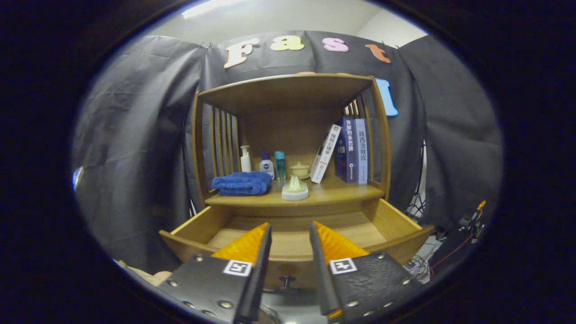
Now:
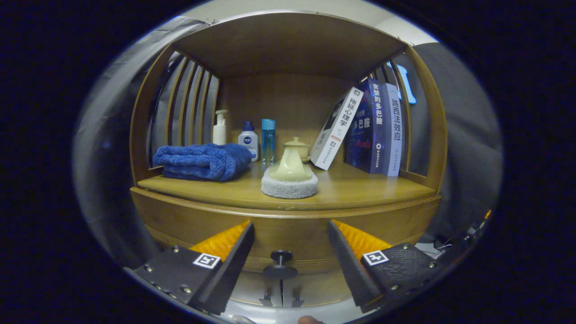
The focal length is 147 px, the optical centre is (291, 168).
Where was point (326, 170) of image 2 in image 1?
[318, 183]
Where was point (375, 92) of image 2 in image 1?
[348, 127]
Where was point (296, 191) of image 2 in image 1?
[298, 197]
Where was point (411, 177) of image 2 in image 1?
[373, 183]
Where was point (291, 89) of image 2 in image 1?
[292, 123]
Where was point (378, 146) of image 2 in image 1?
[351, 165]
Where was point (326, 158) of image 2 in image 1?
[318, 176]
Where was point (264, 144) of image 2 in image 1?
[278, 168]
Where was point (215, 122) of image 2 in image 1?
[241, 154]
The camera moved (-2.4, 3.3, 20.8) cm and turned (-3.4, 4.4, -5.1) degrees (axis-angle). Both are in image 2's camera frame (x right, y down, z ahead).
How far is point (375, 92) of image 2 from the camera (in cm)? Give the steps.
Match in image 1: (348, 127)
Lens distortion: too large to triangulate
Depth by eye ≈ 26.1 cm
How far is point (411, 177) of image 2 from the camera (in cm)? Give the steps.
Match in image 1: (373, 183)
Lens distortion: too large to triangulate
Depth by eye ≈ 23.3 cm
